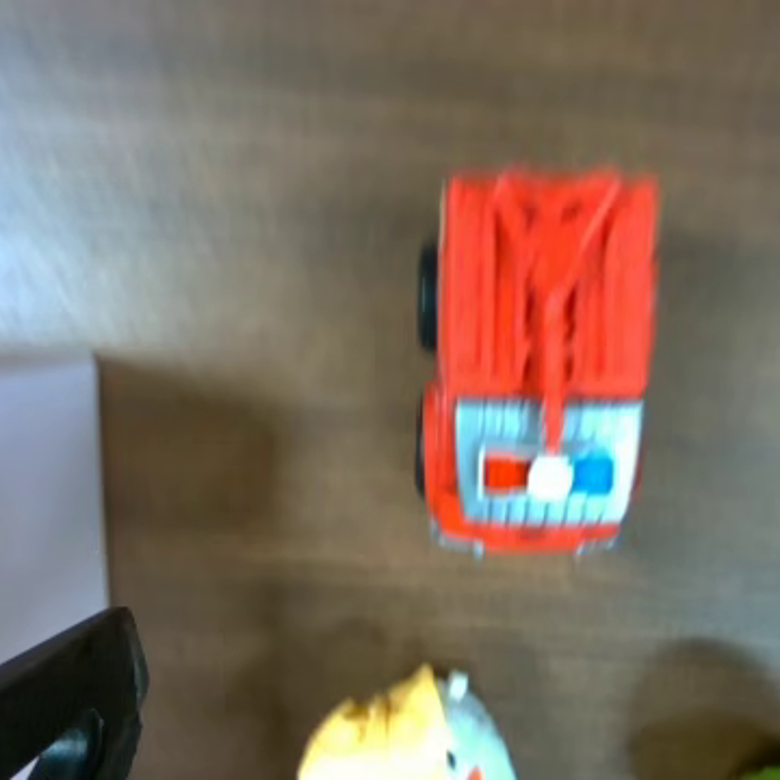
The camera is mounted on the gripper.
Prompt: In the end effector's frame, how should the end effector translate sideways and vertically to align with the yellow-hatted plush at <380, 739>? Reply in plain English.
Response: The in-plane displacement from the gripper axis to the yellow-hatted plush at <380, 739> amounts to 3.1 centimeters to the left and 9.3 centimeters down.

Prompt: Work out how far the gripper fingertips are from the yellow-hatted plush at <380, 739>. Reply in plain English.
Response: The gap is 11.5 centimeters.

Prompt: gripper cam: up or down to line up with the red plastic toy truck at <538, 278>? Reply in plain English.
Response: Up, in the image.

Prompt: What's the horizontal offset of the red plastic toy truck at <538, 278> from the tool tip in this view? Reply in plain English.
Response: For the red plastic toy truck at <538, 278>: 0.8 centimeters to the right.

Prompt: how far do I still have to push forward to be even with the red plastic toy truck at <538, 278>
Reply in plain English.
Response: Something like 7.1 centimeters.

